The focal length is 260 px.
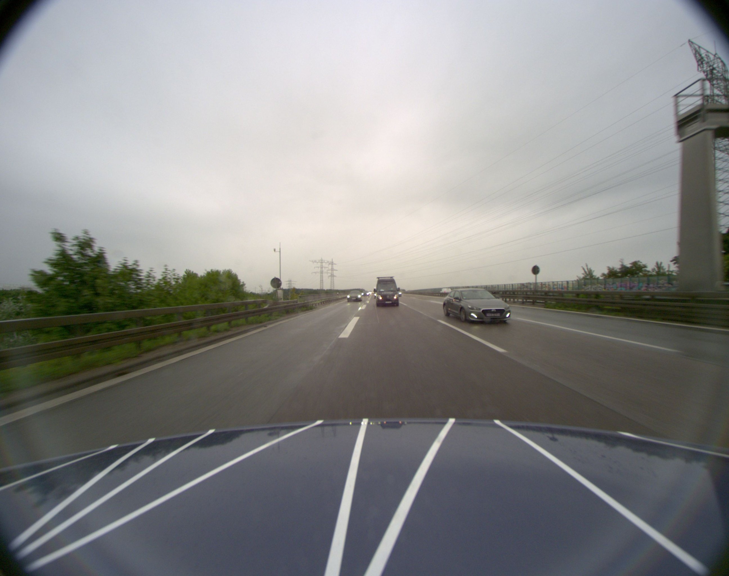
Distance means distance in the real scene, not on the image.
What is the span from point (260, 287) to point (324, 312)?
701 cm

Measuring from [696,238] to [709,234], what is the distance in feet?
1.25

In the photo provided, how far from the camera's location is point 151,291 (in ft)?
37.7

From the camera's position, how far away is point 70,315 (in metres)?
9.11

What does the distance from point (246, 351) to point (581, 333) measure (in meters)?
10.6

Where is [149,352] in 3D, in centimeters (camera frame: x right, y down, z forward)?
(-571, 163, 675)

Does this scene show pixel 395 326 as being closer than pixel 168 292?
Yes

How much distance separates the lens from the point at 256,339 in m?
8.97

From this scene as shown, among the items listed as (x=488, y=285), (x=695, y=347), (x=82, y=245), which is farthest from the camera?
(x=488, y=285)

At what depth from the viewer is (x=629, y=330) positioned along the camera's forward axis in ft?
28.5

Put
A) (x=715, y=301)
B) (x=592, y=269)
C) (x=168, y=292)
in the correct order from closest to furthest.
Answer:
(x=715, y=301) < (x=168, y=292) < (x=592, y=269)

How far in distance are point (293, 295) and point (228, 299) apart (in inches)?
414

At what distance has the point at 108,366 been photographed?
5501 mm

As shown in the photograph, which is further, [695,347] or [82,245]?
[82,245]

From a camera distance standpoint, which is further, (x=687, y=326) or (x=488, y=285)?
(x=488, y=285)

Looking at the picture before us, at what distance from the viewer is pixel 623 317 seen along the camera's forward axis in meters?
11.4

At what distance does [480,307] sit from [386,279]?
1612 centimetres

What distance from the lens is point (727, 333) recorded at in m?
7.91

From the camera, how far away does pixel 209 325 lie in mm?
8769

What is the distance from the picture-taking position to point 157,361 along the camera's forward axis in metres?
6.18

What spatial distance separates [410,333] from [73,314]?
39.3 feet

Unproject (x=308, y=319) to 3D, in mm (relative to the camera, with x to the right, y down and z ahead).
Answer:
(-3327, 1640, 14871)

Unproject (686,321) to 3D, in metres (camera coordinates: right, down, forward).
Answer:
(11.21, 1.08, 8.94)
